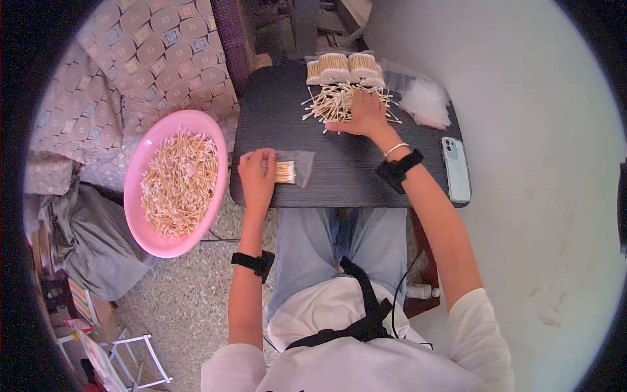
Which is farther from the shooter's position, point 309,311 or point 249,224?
point 309,311

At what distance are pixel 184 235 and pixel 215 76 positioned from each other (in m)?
0.39

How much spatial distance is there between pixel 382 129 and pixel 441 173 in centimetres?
22.0

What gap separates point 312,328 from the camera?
1.162ft

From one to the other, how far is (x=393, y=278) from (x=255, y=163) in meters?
0.41

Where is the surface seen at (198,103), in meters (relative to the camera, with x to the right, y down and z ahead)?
(-0.354, -0.284, 0.407)

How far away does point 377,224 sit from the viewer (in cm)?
49.2

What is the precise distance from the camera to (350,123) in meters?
0.35

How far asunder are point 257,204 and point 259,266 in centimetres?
11.1

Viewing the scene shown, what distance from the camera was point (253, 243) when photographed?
0.33 meters

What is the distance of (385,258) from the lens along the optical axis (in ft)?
1.54

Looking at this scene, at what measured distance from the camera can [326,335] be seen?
0.34 metres

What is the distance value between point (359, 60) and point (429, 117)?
0.23 meters

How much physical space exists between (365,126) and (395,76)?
27.5 centimetres

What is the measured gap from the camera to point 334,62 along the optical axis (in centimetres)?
37.4

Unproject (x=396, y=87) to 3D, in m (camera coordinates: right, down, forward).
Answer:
(0.180, -0.317, 0.437)

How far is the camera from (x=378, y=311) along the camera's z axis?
1.237ft

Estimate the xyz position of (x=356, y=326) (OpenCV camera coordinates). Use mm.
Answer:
(54, 236, 344)

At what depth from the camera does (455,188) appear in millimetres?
409
